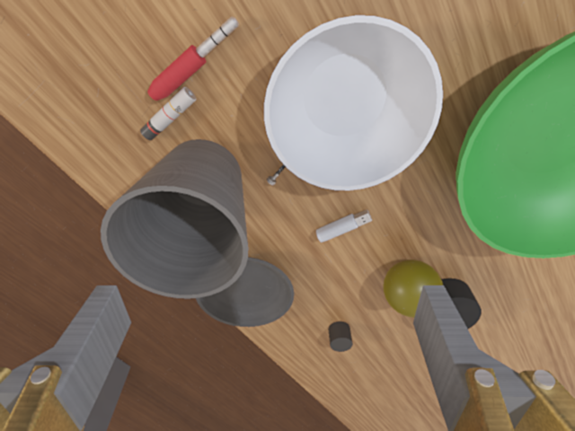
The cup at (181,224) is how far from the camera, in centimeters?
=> 26.9 cm
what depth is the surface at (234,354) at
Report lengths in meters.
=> 1.582 m
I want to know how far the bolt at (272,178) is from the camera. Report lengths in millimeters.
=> 275 mm
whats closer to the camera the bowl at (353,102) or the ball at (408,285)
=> The bowl
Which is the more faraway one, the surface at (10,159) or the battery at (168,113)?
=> The surface at (10,159)
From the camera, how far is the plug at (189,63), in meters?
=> 0.221 m
